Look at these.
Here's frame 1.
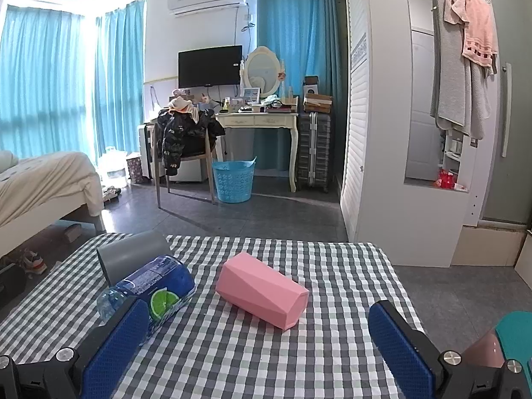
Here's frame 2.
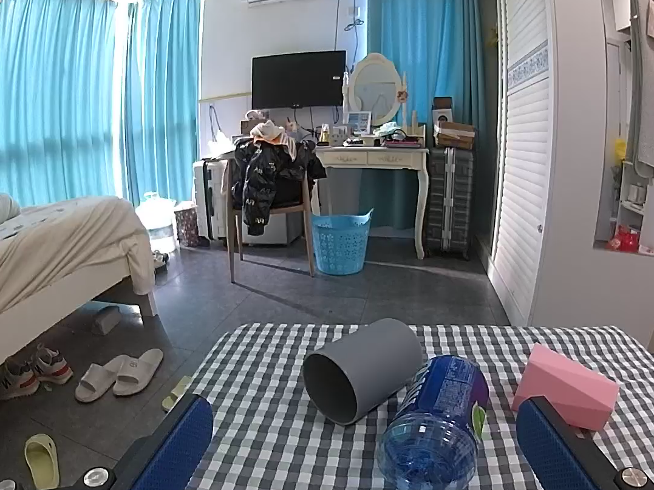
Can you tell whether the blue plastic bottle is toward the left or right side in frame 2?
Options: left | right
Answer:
right
